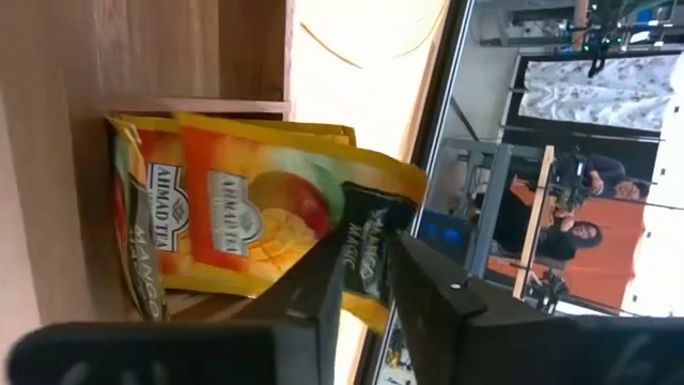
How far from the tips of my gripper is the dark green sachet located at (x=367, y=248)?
0.008 m.
